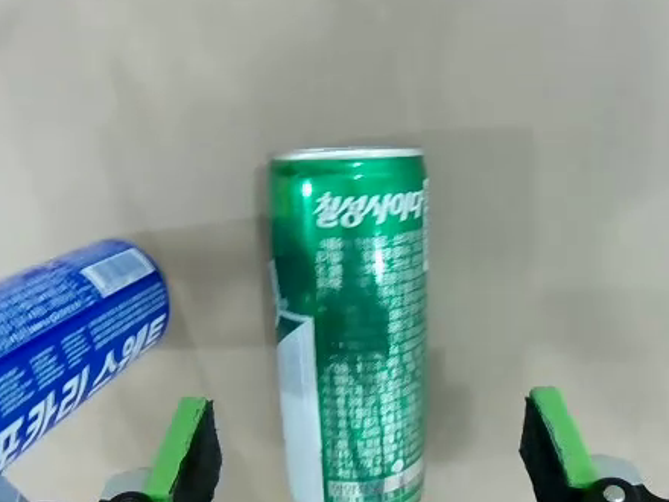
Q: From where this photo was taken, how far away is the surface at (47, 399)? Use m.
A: 0.145 m
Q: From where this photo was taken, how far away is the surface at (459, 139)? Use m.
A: 0.192 m
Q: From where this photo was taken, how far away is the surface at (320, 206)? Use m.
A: 0.158 m
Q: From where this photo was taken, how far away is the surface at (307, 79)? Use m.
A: 0.198 m
